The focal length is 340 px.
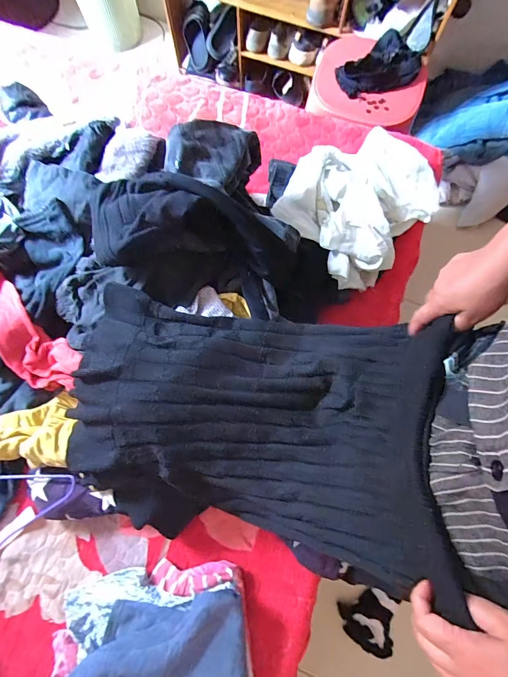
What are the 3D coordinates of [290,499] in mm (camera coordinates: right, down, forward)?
(52, 228, 482)

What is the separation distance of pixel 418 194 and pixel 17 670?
1.213 meters

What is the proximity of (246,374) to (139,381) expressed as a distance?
16.3cm

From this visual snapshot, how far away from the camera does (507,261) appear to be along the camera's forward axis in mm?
325

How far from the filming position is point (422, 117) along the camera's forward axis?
137.1 centimetres

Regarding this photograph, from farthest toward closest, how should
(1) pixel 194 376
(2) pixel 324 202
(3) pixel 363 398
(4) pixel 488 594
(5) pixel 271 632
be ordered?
(2) pixel 324 202 > (5) pixel 271 632 > (1) pixel 194 376 > (3) pixel 363 398 > (4) pixel 488 594

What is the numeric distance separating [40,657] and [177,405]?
547 mm

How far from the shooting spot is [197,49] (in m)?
1.315

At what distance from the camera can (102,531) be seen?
63.6 cm

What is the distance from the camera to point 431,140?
4.388ft

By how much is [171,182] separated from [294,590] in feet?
2.383

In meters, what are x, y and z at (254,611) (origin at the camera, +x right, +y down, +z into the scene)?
(0.001, 0.480, 0.598)

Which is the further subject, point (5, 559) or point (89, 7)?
point (89, 7)

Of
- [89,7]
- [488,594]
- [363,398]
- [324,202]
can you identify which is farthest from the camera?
[89,7]

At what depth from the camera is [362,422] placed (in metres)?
0.419

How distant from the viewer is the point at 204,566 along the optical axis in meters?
0.610

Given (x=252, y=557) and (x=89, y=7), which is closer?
(x=252, y=557)

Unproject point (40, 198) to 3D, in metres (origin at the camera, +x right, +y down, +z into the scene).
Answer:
(-0.448, -0.294, 0.715)

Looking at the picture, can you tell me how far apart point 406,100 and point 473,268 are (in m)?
0.805

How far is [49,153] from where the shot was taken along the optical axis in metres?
0.755

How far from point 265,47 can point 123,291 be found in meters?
1.211

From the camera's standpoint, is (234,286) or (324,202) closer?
(234,286)

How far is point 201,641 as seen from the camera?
20.96 inches
